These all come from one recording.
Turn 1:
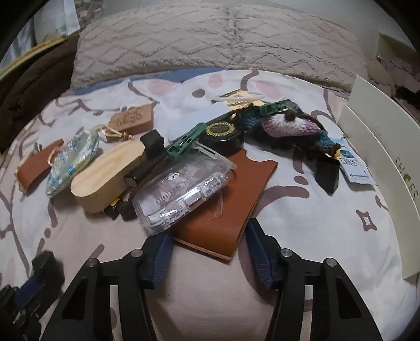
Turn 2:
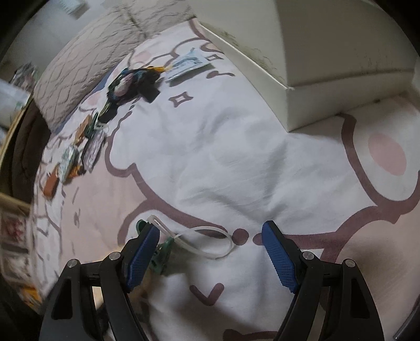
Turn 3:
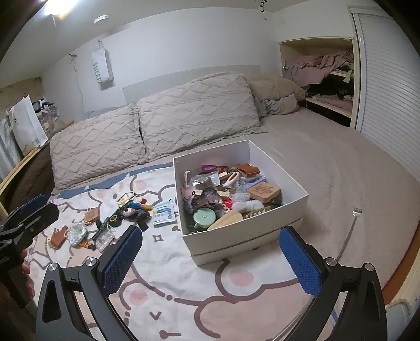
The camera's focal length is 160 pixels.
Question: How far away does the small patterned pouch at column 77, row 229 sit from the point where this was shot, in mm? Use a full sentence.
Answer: Measured from the camera, the small patterned pouch at column 77, row 229 is 410 mm away.

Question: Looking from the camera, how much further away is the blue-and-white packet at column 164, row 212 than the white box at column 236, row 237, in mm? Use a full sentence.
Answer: The blue-and-white packet at column 164, row 212 is farther from the camera than the white box at column 236, row 237 by 162 mm.

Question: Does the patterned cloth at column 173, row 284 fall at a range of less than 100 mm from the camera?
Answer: no

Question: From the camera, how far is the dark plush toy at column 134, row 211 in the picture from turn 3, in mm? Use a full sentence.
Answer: In camera coordinates, the dark plush toy at column 134, row 211 in the picture from turn 3 has a depth of 426 mm.

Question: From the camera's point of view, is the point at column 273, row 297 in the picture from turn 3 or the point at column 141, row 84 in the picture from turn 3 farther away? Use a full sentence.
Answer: Between the point at column 141, row 84 in the picture from turn 3 and the point at column 273, row 297 in the picture from turn 3, the greater distance from the camera belongs to the point at column 141, row 84 in the picture from turn 3.

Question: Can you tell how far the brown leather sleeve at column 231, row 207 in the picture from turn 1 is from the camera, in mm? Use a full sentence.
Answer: The camera sees the brown leather sleeve at column 231, row 207 in the picture from turn 1 at a depth of 110 mm.

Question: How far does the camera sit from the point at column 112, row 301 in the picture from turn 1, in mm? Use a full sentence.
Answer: From the lens, the point at column 112, row 301 in the picture from turn 1 is about 77 mm away.

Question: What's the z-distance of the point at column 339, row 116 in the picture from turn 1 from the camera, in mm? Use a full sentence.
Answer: The distance between the lens and the point at column 339, row 116 in the picture from turn 1 is 231 mm.

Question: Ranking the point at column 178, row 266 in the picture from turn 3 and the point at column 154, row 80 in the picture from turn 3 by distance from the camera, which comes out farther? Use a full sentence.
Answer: Out of the point at column 178, row 266 in the picture from turn 3 and the point at column 154, row 80 in the picture from turn 3, the one further from the camera is the point at column 154, row 80 in the picture from turn 3.

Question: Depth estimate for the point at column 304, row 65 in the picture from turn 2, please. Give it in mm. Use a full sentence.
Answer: In camera coordinates, the point at column 304, row 65 in the picture from turn 2 has a depth of 66 mm.

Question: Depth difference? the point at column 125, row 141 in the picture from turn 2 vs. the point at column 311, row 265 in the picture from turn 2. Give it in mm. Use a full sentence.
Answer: The point at column 125, row 141 in the picture from turn 2 is farther from the camera than the point at column 311, row 265 in the picture from turn 2 by 133 mm.

